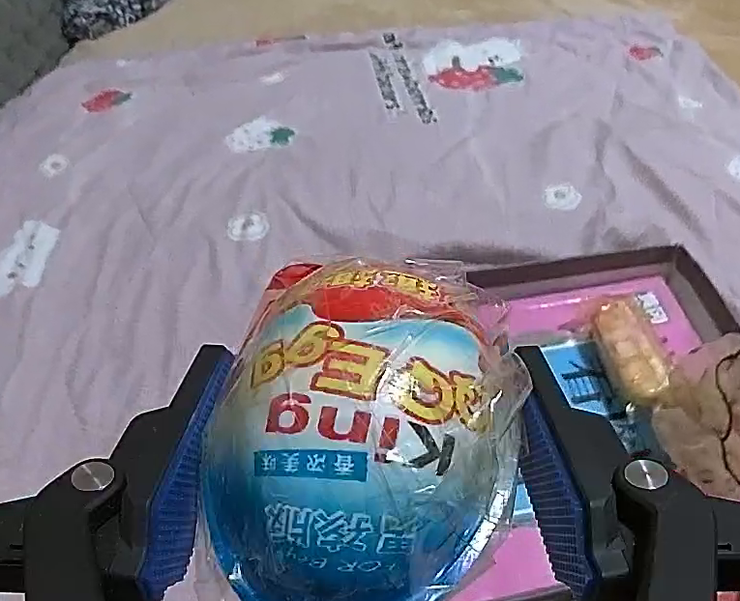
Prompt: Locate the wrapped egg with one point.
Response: (364, 459)

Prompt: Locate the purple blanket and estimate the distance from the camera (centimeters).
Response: (287, 160), 56.2 cm

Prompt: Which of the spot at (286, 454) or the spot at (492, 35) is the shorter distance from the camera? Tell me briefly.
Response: the spot at (286, 454)

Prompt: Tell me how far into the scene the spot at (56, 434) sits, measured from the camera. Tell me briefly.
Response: 35.7 cm.

